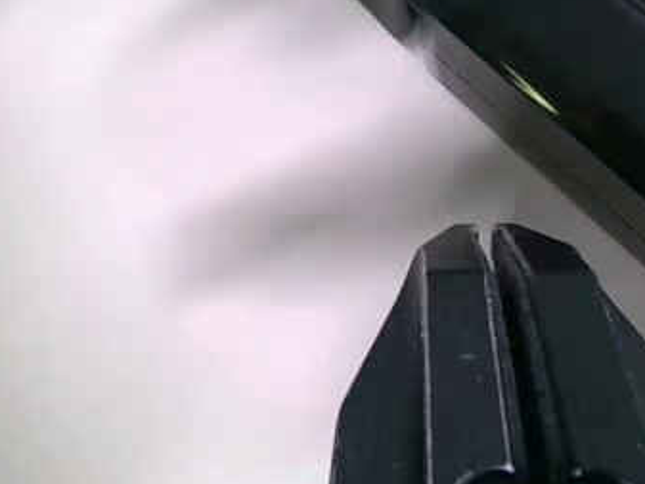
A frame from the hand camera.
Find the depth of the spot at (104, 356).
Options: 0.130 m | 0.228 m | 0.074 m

0.130 m

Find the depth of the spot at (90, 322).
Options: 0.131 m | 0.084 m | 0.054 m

0.131 m

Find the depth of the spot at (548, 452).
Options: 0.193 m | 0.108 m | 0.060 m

0.060 m

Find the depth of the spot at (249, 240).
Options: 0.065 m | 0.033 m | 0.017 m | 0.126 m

0.126 m

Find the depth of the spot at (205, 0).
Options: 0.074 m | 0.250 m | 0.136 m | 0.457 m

0.136 m

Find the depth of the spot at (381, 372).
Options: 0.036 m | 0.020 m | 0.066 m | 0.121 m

0.066 m

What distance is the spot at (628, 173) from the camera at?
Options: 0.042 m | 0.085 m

0.085 m

